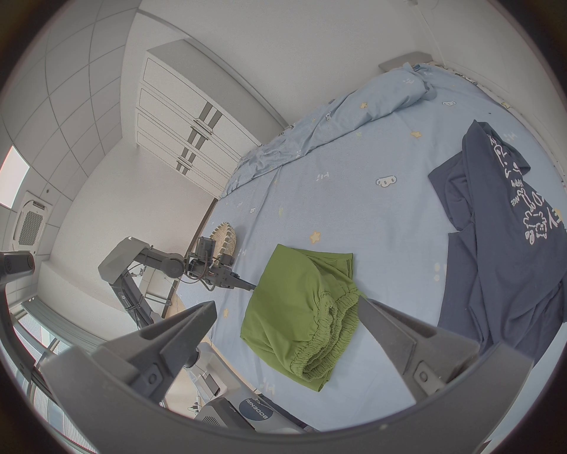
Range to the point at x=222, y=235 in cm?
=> roughly 76.7 cm
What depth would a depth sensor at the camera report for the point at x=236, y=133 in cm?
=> roughly 131.9 cm
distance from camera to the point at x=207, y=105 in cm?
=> roughly 108.2 cm
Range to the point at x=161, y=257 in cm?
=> roughly 35.4 cm
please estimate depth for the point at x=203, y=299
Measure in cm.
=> roughly 66.0 cm
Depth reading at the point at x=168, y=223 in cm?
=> roughly 272.7 cm
